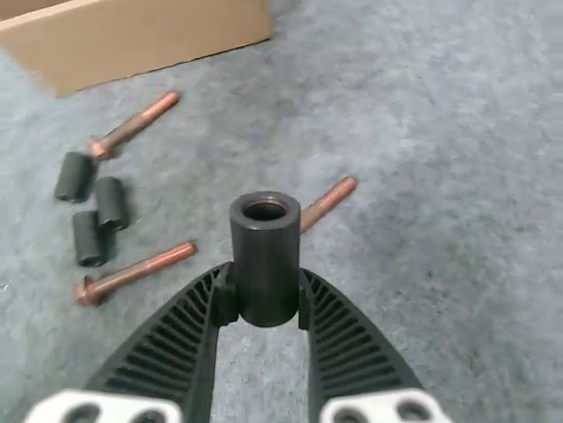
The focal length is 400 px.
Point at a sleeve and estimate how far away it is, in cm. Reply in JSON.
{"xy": [265, 242], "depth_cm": 10.7}
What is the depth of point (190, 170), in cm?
27.2
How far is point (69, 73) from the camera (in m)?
0.298
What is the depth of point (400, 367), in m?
0.086
